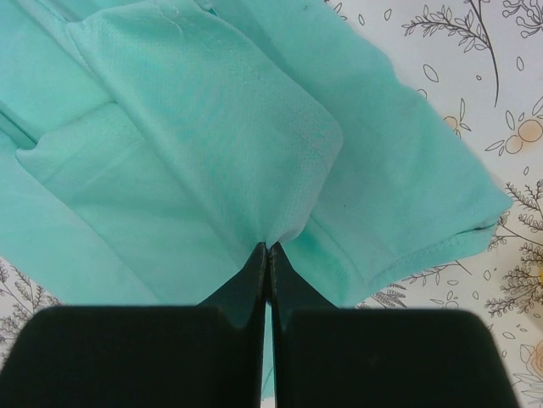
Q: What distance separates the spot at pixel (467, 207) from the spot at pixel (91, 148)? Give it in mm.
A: 211
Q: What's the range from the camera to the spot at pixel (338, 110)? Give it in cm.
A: 17.7
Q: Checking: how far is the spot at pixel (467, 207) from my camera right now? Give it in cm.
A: 18.5
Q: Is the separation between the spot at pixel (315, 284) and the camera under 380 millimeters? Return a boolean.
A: true
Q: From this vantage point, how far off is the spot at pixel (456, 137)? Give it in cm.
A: 17.5
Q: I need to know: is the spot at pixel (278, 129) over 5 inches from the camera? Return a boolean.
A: true
